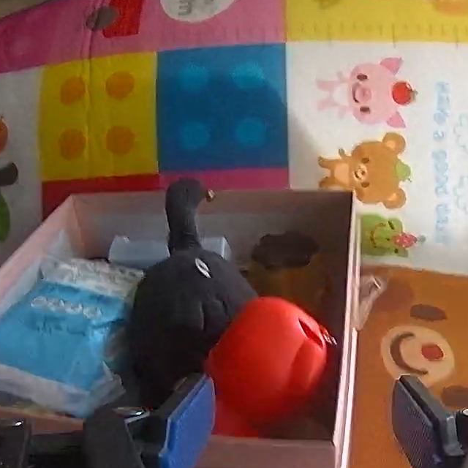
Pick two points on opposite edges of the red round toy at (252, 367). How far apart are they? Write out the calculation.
Real size ≈ 4.4 cm
Edges: (214, 346), (311, 400)
Size in pixels = √((311 − 214)² + (400 − 346)²) = 111 px
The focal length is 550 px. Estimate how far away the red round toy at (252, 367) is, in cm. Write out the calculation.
Depth = focal length × real size ÷ size in pixels = 550 × 4.4 ÷ 111 = 21.8 cm
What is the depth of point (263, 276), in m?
0.312
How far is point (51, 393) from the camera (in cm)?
21.8
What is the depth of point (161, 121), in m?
0.401
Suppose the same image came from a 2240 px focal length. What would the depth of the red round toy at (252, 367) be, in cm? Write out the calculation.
Depth = focal length × real size ÷ size in pixels = 2240 × 4.4 ÷ 111 = 88.8 cm
